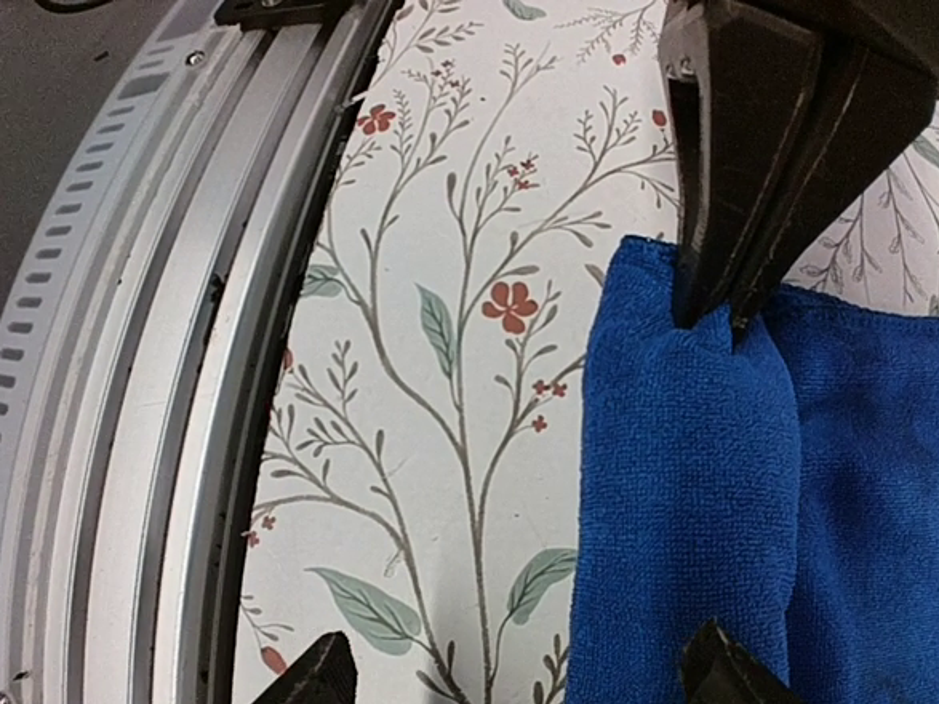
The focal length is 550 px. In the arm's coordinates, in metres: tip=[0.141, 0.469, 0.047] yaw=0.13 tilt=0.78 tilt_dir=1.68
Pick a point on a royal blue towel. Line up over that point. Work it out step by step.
Royal blue towel: pixel (747, 460)
Spot straight below the gripper: (519, 635)
Gap right in the image ≈ 0.046 m
Gap up in the image ≈ 0.036 m
Image right, in the arm's axes = (cos(yaw), sin(yaw)) = (cos(0.13), sin(0.13)) = (0.992, 0.130)
Image up, in the arm's axes = (-sin(yaw), cos(yaw)) = (-0.130, 0.992)
Move = gap right × image right + gap up × image up = 0.046 × (0.992, 0.130) + 0.036 × (-0.130, 0.992) = (0.041, 0.042) m
Target = tip + move = (0.141, 0.469) + (0.041, 0.042) = (0.182, 0.511) m
Length of the move = √(0.041² + 0.042²) = 0.059 m
Lined up before the move (within 0.02 m)? 0.059 ≥ 0.02, so no
